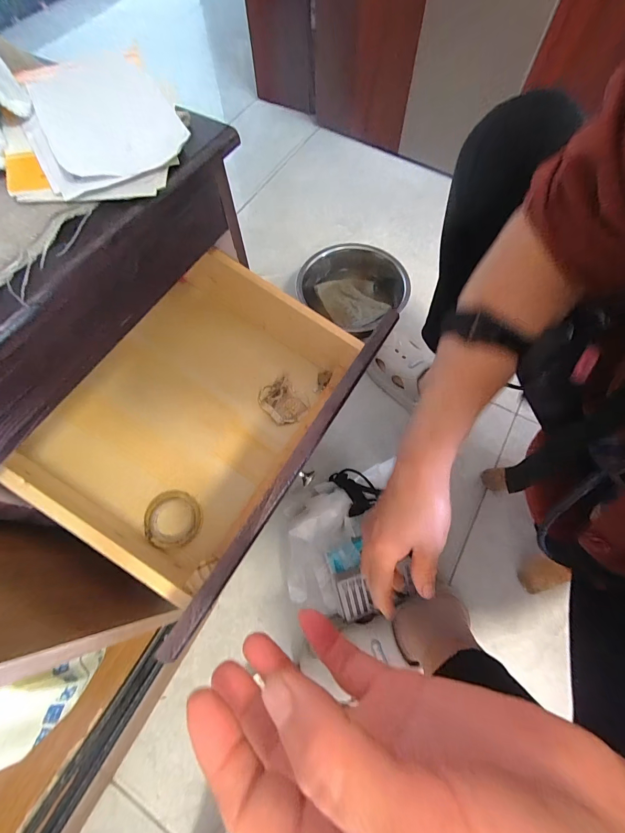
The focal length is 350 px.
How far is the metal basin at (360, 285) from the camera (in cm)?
69.0
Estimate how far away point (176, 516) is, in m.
0.385
